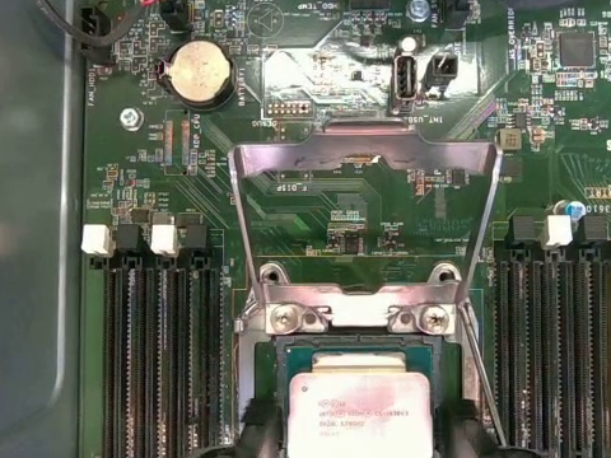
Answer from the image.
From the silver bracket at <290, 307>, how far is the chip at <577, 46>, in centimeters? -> approximately 12.5 cm
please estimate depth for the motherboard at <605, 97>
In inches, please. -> approximately 6.4 in
